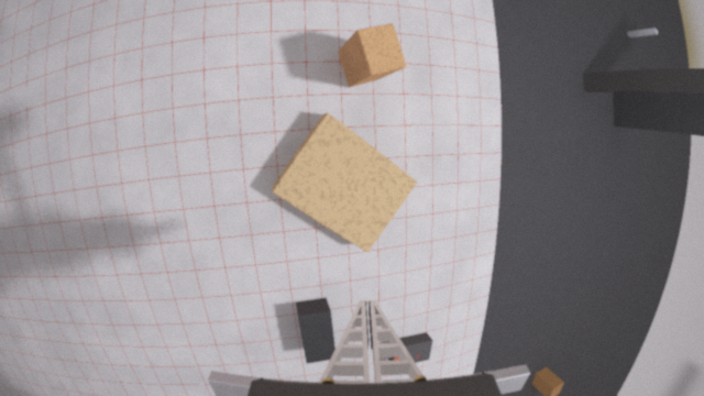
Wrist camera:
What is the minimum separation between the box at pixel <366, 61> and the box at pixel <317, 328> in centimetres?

22.9

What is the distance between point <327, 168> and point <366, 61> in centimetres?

10.4

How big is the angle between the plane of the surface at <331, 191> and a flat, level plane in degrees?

0

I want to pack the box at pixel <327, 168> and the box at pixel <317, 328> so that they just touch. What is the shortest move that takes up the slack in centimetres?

7.4

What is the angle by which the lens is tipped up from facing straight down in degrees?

19

